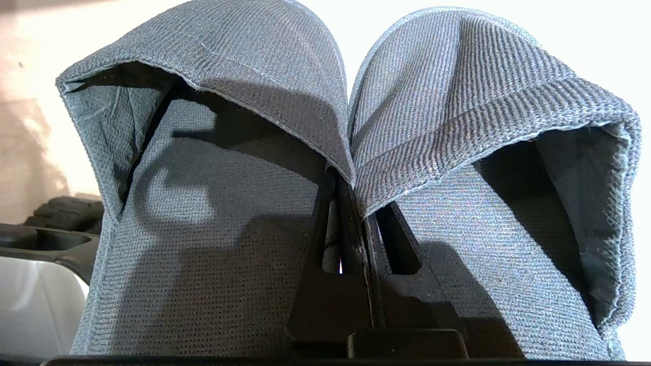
Prompt: how far away is the spot at (33,300) from the camera in this shot
A rough figure will do.
Response: Looking through the camera, the spot at (33,300) is about 27 cm away.

Prompt: closer one? the spot at (16,118) / the spot at (76,304)
Response: Between the spot at (76,304) and the spot at (16,118), the nearer to the camera turns out to be the spot at (76,304).

Prompt: Which one is deeper in the image, the spot at (19,296) or the spot at (36,97)?
Response: Comparing the spot at (19,296) and the spot at (36,97), the more distant object is the spot at (36,97).

Prompt: Tell me the distance from the viewpoint to the spot at (41,63). A rough figure will do.
Response: The spot at (41,63) appears at a camera distance of 48 cm.

Prompt: Range to the spot at (620,85)? A rough figure will do.
Response: The distance from the camera to the spot at (620,85) is 52 cm.

Prompt: Measure how far the spot at (36,97) and the spot at (76,304) are from each other. A rough figure will do.
Response: distance from the spot at (36,97) to the spot at (76,304) is roughly 38 cm

